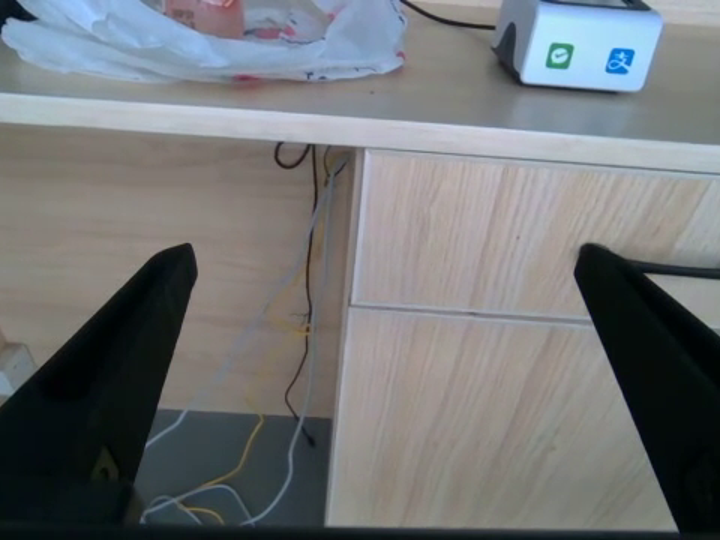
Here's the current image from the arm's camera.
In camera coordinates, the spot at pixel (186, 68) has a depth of 329 mm.
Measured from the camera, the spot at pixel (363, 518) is 596 mm away.
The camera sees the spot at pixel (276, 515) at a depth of 1099 mm.
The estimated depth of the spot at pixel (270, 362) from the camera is 1166 mm.
